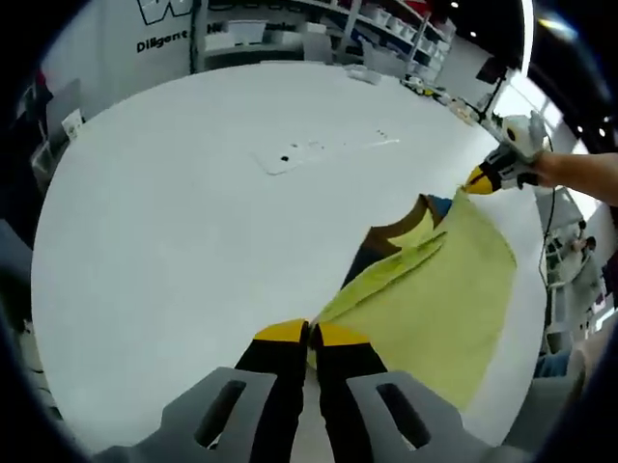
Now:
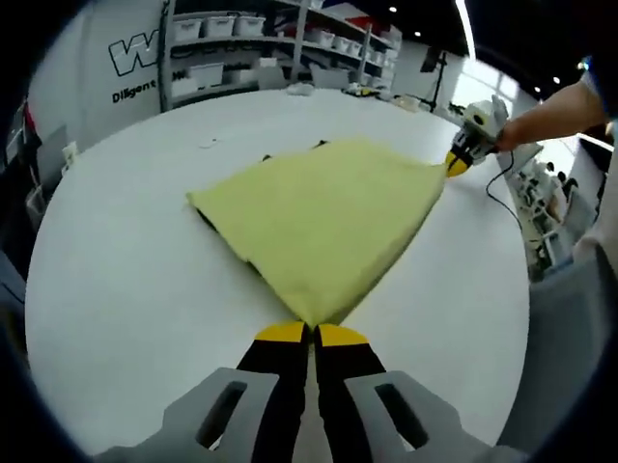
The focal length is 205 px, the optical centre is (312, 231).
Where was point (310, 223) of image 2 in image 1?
[431, 374]
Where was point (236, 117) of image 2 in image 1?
[301, 108]
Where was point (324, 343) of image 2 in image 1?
on the gripper
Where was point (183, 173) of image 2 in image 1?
[248, 241]
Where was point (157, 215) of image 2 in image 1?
[230, 346]
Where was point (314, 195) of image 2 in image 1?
[436, 329]
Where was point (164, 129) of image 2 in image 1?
[196, 107]
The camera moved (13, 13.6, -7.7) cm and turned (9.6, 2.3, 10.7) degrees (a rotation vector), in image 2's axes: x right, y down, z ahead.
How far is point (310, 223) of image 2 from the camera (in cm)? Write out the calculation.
Match in image 1: (431, 374)
Lens distortion: too large to triangulate
Depth ≈ 18.8 cm
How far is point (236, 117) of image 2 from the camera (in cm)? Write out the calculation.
Match in image 1: (301, 108)
Lens distortion: too large to triangulate
Depth ≈ 46.3 cm
